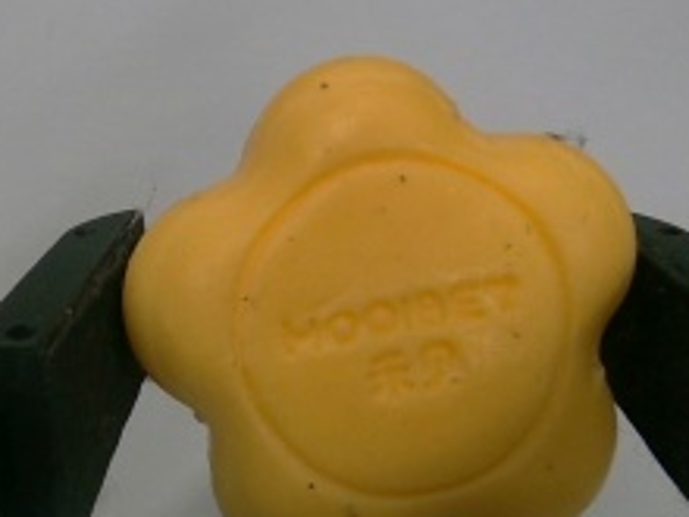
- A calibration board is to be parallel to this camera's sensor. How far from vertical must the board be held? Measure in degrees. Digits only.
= 68
